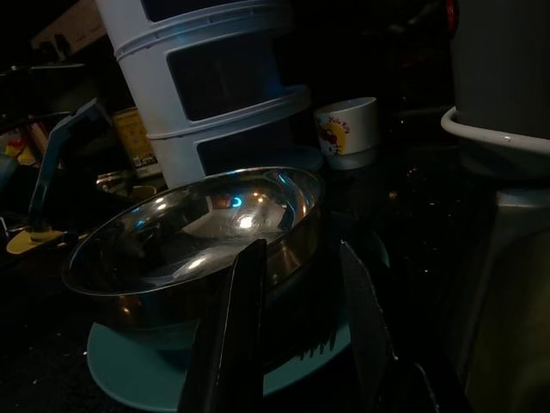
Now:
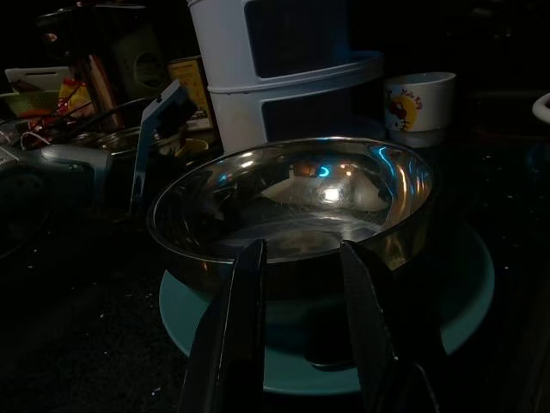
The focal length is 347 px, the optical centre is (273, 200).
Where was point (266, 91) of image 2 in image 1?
[199, 133]
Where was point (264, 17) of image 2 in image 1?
[189, 65]
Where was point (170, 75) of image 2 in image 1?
[115, 126]
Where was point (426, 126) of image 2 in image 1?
[356, 147]
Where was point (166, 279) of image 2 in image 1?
[100, 331]
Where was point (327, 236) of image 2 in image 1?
hidden
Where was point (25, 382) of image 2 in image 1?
out of view
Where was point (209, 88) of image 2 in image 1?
[147, 135]
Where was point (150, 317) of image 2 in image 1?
[87, 373]
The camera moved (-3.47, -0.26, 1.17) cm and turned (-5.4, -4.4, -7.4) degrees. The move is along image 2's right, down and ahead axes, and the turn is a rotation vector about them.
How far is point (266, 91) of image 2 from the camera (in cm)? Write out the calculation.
In image 1: (199, 133)
Lens distortion: small
With the camera's turn undone = (199, 133) rotated by (5.4, 4.4, 7.4) degrees = (236, 92)
Shift in x = 236 − 266 = -30 px
Pixels from centre = 236 − 273 = -37 px
Depth = (focal length × move right − pixels from centre × move ahead) ÷ shift = (347 × (-3.47) − (-37) × 1.17) ÷ (-30) = (-1204.09 − (-43.29)) ÷ (-30) = -1160.8 ÷ (-30) = 38.7 cm
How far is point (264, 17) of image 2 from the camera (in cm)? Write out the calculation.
In image 1: (189, 65)
Lens distortion: small
With the camera's turn undone = (189, 65) rotated by (5.4, 4.4, 7.4) degrees = (234, 20)
Shift in x = 234 − 264 = -30 px
Pixels from centre = 234 − 273 = -39 px
Depth = (focal length × move right − pixels from centre × move ahead) ÷ shift = (347 × (-3.47) − (-39) × 1.17) ÷ (-30) = (-1204.09 − (-45.63)) ÷ (-30) = -1158.46 ÷ (-30) = 38.6 cm
